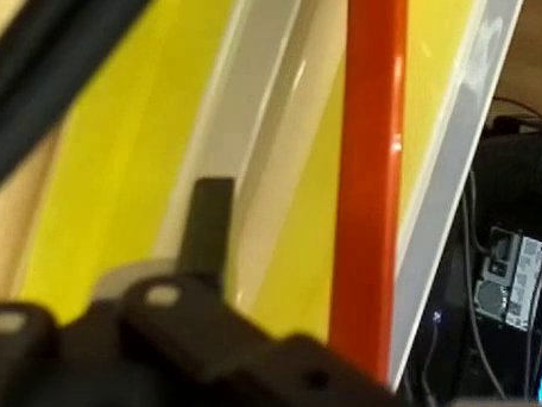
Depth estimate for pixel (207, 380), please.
0.097 m.
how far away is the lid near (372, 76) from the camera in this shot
0.179 m.
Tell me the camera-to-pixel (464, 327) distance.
0.963 m.
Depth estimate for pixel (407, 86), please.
0.290 m.
